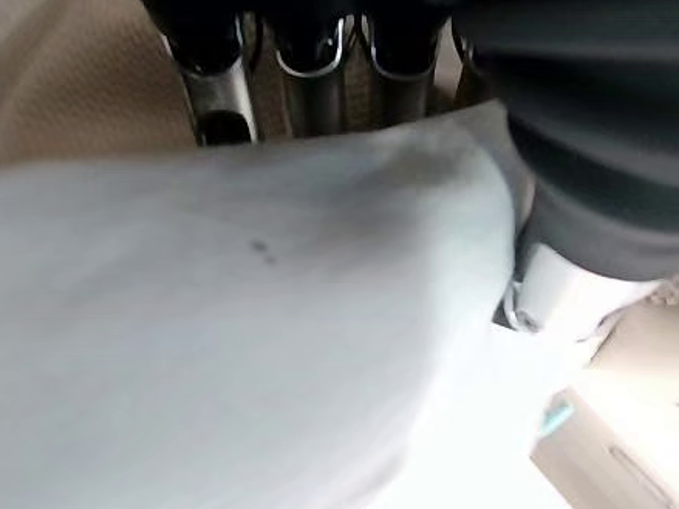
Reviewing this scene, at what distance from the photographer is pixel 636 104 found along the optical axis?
123mm

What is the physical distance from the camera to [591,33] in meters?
0.112

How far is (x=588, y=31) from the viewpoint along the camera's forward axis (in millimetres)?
113

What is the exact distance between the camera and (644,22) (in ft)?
0.344

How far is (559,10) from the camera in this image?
0.373ft
